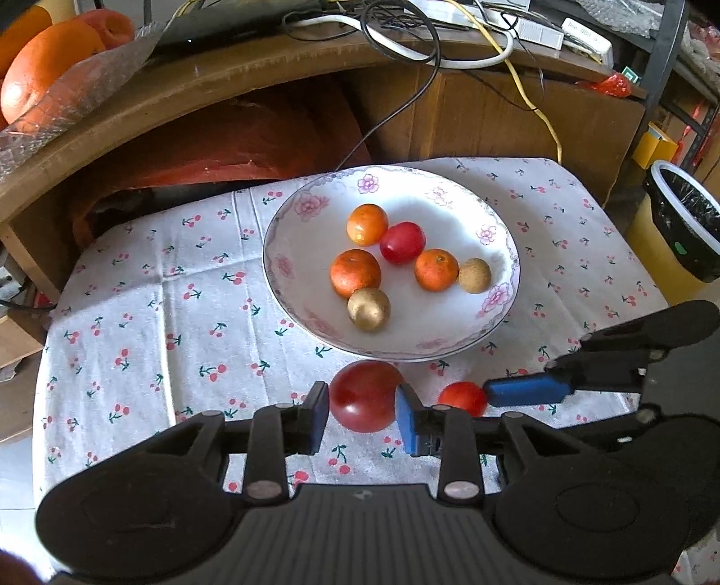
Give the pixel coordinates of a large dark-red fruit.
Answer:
(366,396)

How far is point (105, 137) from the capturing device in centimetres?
14.5

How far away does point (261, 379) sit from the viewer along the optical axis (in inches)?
8.04

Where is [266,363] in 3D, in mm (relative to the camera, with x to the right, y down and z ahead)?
(-62, 34, 210)

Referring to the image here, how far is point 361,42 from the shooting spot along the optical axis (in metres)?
0.192

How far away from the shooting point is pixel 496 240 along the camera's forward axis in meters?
0.241

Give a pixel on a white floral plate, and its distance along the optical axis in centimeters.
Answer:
(314,216), 26.1 centimeters

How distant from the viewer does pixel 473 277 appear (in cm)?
21.8

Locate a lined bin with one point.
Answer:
(684, 216)

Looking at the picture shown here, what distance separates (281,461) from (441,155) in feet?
1.097

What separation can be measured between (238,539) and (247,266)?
229 millimetres

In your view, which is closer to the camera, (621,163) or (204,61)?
(204,61)

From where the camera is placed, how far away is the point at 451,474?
65mm

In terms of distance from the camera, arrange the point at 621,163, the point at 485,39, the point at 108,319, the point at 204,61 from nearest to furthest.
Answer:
1. the point at 204,61
2. the point at 108,319
3. the point at 485,39
4. the point at 621,163

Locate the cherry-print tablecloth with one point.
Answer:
(149, 315)

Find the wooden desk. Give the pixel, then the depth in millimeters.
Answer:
(216, 76), 162 millimeters

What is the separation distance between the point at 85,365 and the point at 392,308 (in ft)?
0.794

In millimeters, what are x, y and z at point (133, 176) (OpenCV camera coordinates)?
(-218, -129, 246)

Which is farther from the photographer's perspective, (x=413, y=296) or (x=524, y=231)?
(x=524, y=231)

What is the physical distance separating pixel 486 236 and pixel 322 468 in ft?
0.673

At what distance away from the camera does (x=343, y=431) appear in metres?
0.189

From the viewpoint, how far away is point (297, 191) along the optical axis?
0.823ft
